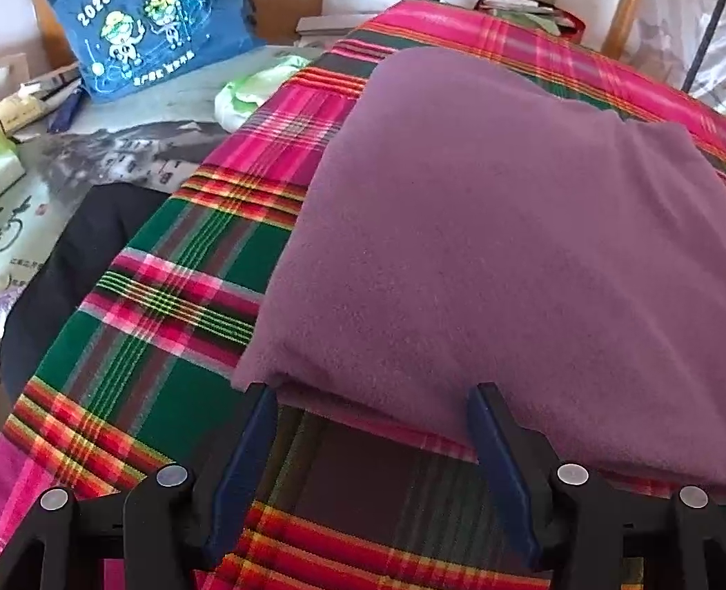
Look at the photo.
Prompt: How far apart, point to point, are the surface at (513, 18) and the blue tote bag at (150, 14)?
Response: 86.1 centimeters

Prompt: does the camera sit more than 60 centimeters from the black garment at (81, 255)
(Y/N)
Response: N

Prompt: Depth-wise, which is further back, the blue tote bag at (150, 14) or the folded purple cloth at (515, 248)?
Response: The blue tote bag

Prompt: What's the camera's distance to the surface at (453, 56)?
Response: 20.4 centimeters

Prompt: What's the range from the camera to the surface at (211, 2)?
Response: 47.2 centimeters

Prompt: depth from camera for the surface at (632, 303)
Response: 13.0 centimeters

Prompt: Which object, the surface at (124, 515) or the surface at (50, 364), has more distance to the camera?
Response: The surface at (50, 364)

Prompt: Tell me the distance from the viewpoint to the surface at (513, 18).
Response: 86.4 centimeters

